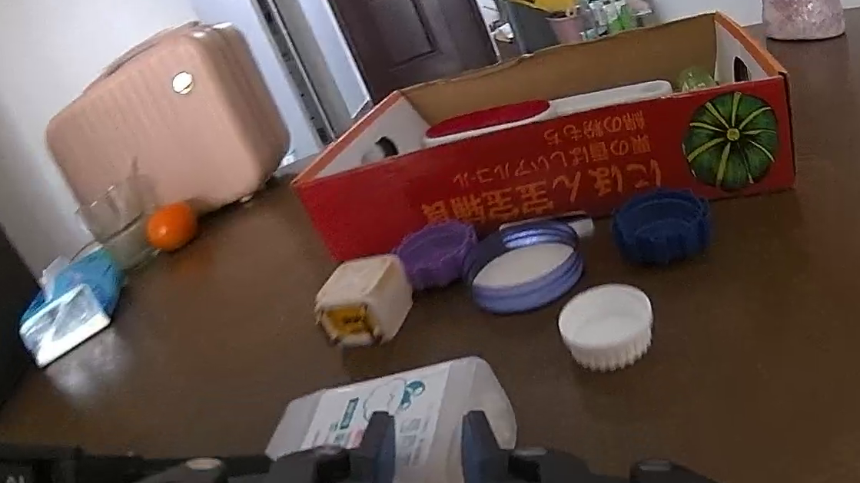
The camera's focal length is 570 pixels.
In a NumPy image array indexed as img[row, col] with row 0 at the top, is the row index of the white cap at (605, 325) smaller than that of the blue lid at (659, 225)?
no
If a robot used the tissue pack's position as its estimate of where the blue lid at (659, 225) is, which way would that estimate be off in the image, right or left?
left
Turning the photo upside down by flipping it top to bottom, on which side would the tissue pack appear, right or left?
left
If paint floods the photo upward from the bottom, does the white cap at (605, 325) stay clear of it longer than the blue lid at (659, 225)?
no
